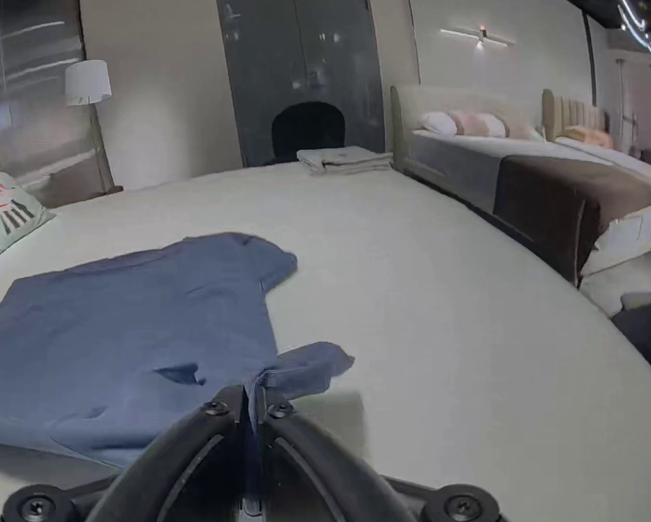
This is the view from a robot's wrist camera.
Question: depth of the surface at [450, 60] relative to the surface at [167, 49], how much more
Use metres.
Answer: 0.6 m.

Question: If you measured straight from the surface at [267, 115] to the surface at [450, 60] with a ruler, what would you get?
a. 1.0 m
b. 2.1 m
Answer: b. 2.1 m

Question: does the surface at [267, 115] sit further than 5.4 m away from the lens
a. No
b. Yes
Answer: a. No

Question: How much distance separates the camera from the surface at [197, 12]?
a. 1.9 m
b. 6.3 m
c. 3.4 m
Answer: a. 1.9 m

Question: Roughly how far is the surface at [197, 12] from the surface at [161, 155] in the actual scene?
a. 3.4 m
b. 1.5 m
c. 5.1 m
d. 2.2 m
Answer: b. 1.5 m

